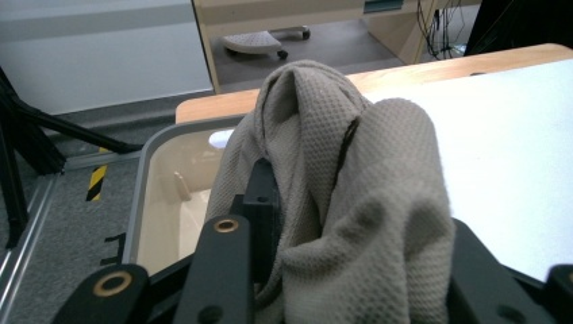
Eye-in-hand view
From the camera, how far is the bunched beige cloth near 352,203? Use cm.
That's 6.3 centimetres.
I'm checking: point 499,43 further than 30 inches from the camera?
yes
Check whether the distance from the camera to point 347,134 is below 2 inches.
no
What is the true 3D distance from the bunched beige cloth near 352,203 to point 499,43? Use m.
I'd say 1.797 metres.
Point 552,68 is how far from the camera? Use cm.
I'd say 51.7 centimetres.
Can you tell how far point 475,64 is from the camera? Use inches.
Estimated at 22.5 inches.
